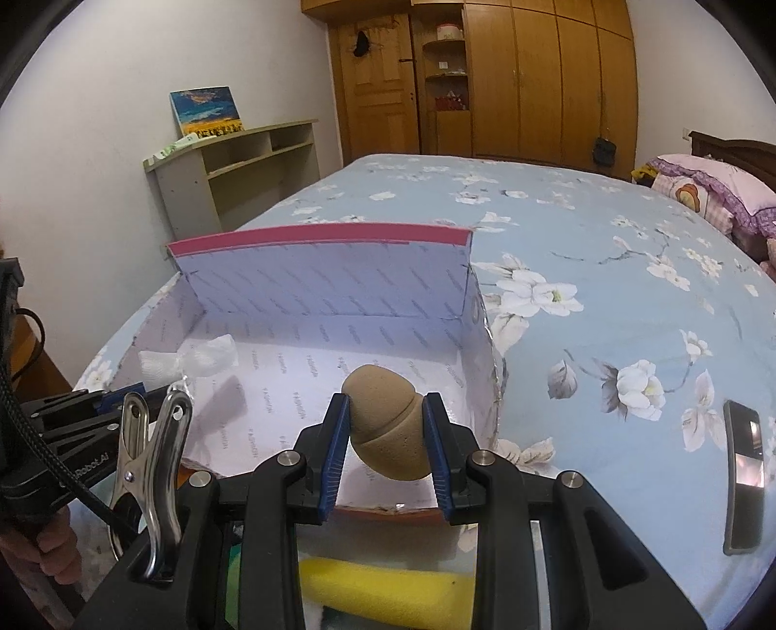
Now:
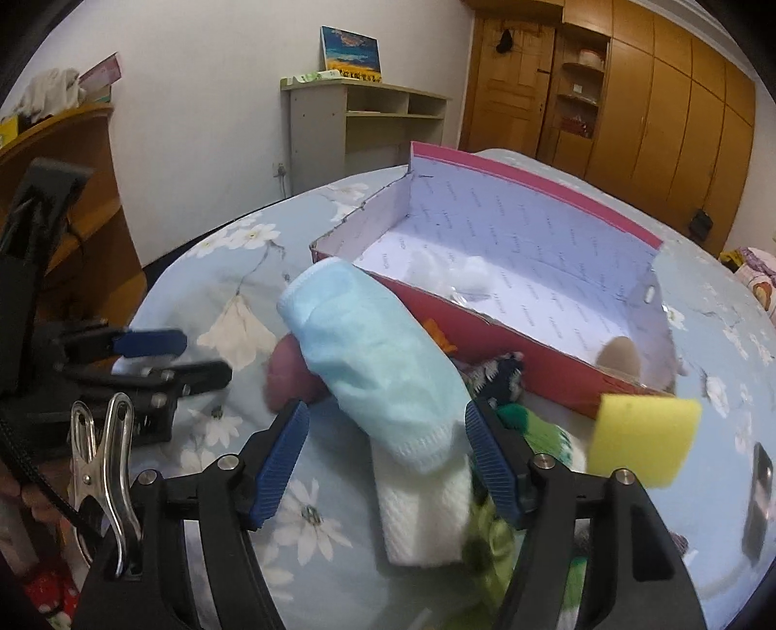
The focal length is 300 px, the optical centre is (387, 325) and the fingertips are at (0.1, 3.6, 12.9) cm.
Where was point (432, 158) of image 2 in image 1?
[189, 253]
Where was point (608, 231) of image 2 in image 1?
[386, 252]
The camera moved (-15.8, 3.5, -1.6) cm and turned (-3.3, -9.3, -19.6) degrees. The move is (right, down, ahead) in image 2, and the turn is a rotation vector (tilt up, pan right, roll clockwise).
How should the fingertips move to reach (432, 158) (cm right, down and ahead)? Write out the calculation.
Match in image 1: (189, 253)
Lens distortion: too large to triangulate
Depth ~ 26.6 cm
Right of the camera ~ 4.5 cm
Down from the camera ~ -16.9 cm
Offset = (right, down, depth) - fingertips = (4.5, -16.9, 26.6) - (0.1, 3.6, 12.9) = (4.4, -20.5, 13.7) cm
If I closed now, would that point be between the fingertips? no
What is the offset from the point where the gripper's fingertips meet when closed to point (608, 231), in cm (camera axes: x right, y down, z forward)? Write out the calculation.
Match in image 1: (386, 252)
Lens distortion: too large to triangulate
Depth ~ 21.7 cm
Right of the camera ~ 21.0 cm
Down from the camera ~ -9.0 cm
Offset = (right, down, depth) - fingertips = (21.0, -9.0, 21.7) - (0.1, 3.6, 12.9) = (20.9, -12.6, 8.8) cm
If I closed now, would that point be between the fingertips? no
